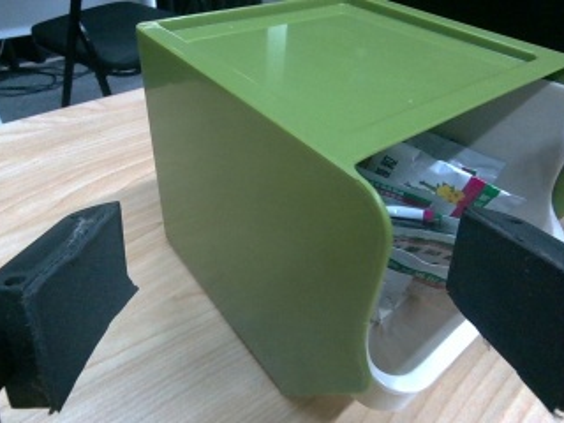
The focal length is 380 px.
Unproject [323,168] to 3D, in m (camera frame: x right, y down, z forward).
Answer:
(0.010, -0.010, 0.093)

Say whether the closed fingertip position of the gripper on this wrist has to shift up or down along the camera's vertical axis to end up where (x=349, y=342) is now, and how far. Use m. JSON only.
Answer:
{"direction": "down", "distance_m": 0.032}

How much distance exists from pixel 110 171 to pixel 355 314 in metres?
0.237

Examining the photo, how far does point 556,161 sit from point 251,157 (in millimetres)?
137

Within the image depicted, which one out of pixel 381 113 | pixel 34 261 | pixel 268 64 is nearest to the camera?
pixel 34 261

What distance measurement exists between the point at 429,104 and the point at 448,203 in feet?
0.205

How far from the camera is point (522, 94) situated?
0.174 meters

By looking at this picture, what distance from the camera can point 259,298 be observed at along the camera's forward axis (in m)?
0.152

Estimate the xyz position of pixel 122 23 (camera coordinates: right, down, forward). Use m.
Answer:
(-0.430, -0.506, 0.987)

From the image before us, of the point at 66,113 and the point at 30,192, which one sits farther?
the point at 66,113

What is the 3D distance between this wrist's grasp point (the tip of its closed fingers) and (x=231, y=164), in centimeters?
3.3

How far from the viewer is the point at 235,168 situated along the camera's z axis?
0.424 feet

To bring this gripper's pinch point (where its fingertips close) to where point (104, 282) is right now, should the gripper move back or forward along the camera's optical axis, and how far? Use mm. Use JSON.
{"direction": "back", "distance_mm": 31}

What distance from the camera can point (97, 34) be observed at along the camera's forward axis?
913 mm

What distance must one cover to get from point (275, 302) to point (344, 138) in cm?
7.0

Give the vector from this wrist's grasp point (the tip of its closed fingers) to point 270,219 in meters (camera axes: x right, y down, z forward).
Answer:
(-0.005, -0.004, 0.009)

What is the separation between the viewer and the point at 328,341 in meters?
0.121

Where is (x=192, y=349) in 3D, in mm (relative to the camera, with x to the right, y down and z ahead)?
(-44, 68, 185)

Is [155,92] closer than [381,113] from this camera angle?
No

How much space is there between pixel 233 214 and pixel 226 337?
0.080 meters

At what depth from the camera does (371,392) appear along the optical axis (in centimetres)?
12.3

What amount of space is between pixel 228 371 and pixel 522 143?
171mm

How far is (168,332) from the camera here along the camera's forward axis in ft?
0.624

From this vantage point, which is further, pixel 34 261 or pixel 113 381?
pixel 113 381

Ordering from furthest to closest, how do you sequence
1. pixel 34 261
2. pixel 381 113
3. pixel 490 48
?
pixel 490 48
pixel 381 113
pixel 34 261

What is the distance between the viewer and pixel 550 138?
0.171 meters

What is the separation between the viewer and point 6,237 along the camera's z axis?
0.222m
